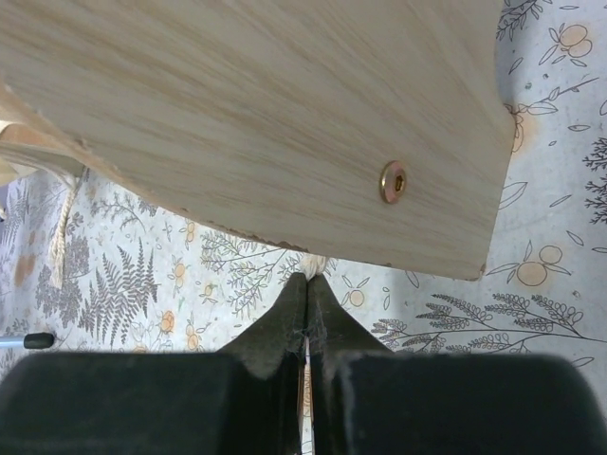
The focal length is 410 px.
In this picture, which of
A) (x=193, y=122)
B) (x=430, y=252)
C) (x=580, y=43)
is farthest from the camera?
(x=580, y=43)

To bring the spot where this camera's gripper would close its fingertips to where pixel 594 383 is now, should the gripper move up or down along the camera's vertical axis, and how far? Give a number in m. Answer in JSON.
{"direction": "down", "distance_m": 0.040}

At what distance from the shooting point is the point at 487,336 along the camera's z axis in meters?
0.18

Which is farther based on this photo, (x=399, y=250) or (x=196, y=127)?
(x=399, y=250)

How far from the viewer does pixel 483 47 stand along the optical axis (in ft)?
0.45

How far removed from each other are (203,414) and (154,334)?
35.0 centimetres

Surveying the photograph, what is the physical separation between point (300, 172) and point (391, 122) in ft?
0.11

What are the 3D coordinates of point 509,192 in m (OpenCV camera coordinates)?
(0.094, -0.016, 0.185)

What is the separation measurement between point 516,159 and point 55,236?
20.78 inches

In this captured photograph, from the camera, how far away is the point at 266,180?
77 millimetres

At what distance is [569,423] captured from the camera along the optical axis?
0.096 feet

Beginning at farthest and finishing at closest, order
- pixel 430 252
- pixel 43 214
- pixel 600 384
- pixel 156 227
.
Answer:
pixel 43 214 > pixel 156 227 > pixel 600 384 > pixel 430 252

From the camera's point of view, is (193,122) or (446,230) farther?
(446,230)

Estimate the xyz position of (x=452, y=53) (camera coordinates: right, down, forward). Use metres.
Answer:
(0.045, -0.052, 0.122)

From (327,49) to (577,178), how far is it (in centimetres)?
14.1

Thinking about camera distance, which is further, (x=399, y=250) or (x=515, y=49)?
(x=515, y=49)

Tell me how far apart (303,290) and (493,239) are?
109 millimetres

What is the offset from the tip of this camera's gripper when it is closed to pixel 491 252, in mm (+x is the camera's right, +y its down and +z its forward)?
(84, -8, 36)

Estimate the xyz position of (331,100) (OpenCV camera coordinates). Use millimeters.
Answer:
(6, -26, 86)

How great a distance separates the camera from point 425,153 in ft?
0.39

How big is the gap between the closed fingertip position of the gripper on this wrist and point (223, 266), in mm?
168

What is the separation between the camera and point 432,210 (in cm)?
12.8

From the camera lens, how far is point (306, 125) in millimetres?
82

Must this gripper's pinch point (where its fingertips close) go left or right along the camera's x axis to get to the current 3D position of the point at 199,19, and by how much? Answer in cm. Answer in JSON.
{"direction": "left", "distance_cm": 1.7}

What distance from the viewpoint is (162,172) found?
0.203 ft

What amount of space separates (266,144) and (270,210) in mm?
12

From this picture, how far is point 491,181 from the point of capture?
16.9 centimetres
